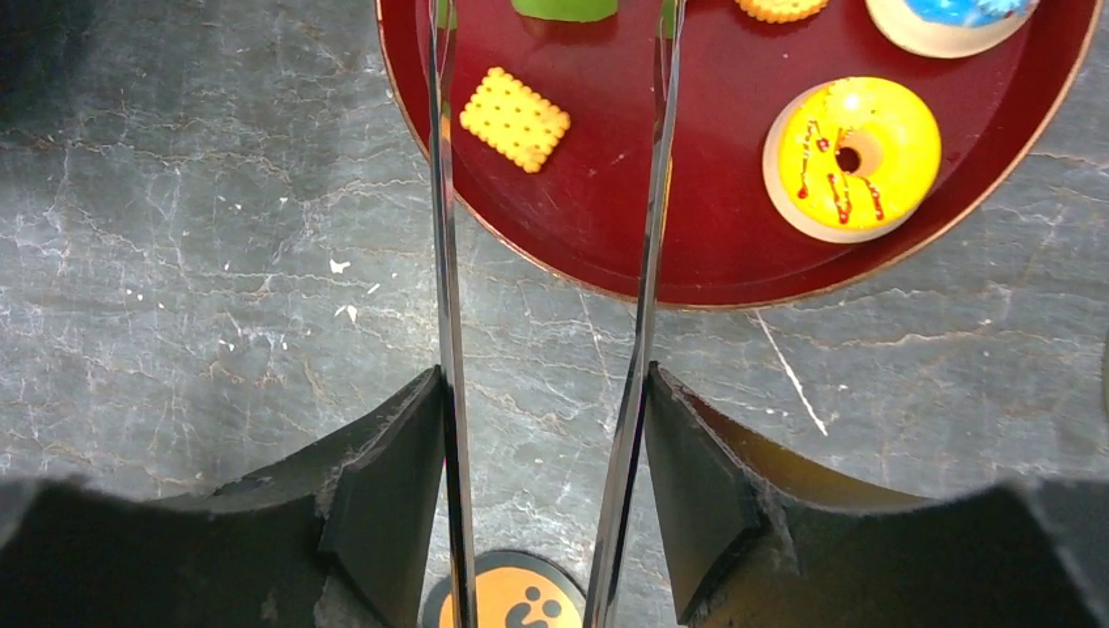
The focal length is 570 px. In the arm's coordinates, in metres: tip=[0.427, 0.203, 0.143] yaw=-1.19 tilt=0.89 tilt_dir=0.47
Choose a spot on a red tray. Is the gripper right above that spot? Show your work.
Red tray: pixel (564, 215)
Where the gripper would land: (578, 349)
Error right in the picture ~ -0.006 m
Error up in the picture ~ 0.065 m
Picture right, in the arm's axes = (cos(yaw), sin(yaw)) = (cos(-1.19), sin(-1.19)) = (0.372, -0.928)
Picture up, in the arm's axes = (-sin(yaw), cos(yaw)) = (0.928, 0.372)
Move = error right * picture right + error up * picture up = -0.006 * (0.372, -0.928) + 0.065 * (0.928, 0.372) = (0.058, 0.030) m
Goal = tip + move = (0.427, 0.203) + (0.058, 0.030) = (0.485, 0.233) m
Length of the move = sqrt(0.058**2 + 0.030**2) = 0.065 m
Lined up (within 0.02 m)? 0.065 >= 0.02, so no
